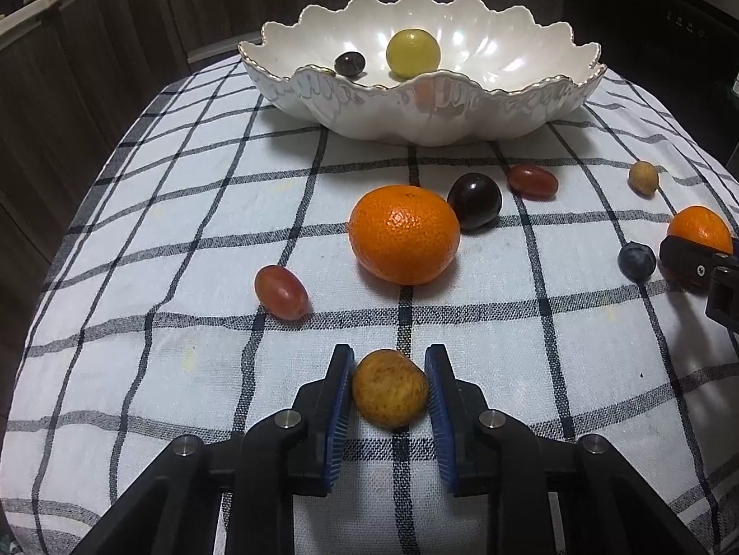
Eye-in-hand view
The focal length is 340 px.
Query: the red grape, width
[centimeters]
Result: 1.9 centimetres.
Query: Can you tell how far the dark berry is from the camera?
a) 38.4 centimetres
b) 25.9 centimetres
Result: b)
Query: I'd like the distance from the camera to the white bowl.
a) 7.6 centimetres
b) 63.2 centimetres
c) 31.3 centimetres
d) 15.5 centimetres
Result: d)
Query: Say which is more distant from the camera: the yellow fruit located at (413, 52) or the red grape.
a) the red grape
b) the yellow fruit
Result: b)
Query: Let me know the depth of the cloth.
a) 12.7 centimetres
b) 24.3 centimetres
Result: a)
